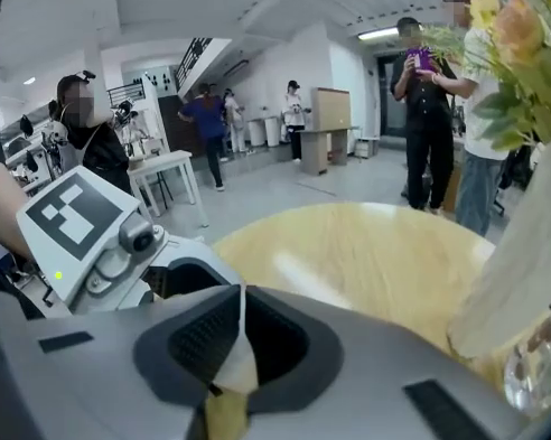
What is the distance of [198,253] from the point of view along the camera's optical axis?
0.16 m

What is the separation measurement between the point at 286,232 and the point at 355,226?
0.453 ft

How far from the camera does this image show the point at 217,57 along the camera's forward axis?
108.52 inches

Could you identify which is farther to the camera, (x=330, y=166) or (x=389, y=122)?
(x=389, y=122)

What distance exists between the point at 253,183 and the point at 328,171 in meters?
1.36

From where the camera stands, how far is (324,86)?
9.211 ft

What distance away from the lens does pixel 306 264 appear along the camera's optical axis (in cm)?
26.7

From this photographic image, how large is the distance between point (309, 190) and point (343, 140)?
141.7cm

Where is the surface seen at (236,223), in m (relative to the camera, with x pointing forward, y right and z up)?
(1.850, -0.430, -0.042)

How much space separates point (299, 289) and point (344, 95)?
3.20 m

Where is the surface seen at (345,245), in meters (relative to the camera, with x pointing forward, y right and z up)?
(0.293, 0.123, -0.046)

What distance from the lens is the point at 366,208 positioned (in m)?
0.37

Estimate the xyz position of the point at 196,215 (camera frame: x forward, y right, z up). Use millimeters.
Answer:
(2056, -1036, 46)

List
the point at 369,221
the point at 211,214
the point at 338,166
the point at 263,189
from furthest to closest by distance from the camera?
the point at 338,166 > the point at 263,189 > the point at 211,214 > the point at 369,221

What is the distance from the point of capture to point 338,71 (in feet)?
8.56

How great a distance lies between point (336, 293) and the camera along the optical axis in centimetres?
22.5

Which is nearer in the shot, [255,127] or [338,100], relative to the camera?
[338,100]

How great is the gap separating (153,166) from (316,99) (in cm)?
228.8

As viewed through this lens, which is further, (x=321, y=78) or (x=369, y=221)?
(x=321, y=78)

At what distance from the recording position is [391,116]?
4181mm

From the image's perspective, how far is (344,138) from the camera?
2.86 metres

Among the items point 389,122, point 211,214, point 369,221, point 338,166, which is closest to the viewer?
point 369,221

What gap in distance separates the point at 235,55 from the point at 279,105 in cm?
196.6
